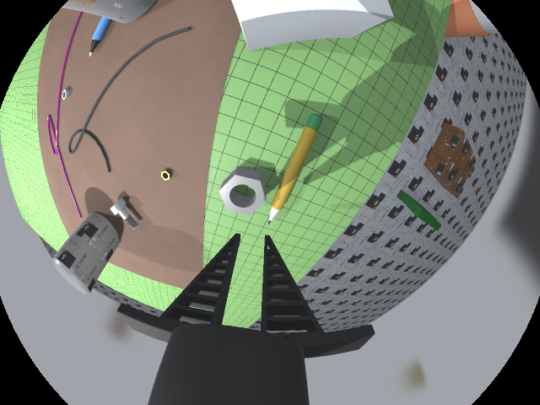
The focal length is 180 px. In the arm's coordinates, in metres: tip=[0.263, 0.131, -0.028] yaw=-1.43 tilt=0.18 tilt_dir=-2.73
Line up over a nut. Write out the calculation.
Nut: at (240, 201)
Spot straight below the gripper: (253, 211)
Offset right in the image ≈ -0.013 m
Offset up in the image ≈ 0.005 m
Image right, in the arm's axes = (cos(yaw), sin(yaw)) = (cos(-1.43), sin(-1.43)) = (0.140, -0.990)
Image up, in the arm's axes = (-sin(yaw), cos(yaw)) = (0.990, 0.140)
Move = offset right · image right + offset up · image up = -0.013 · (0.140, -0.990) + 0.005 · (0.990, 0.140) = (0.003, 0.014) m
New position = tip + move = (0.263, 0.131) + (0.003, 0.014) = (0.266, 0.145) m
Length of the move = √(0.003² + 0.014²) = 0.014 m
Already lined up (within 0.02 m)? 0.014 < 0.02, so yes
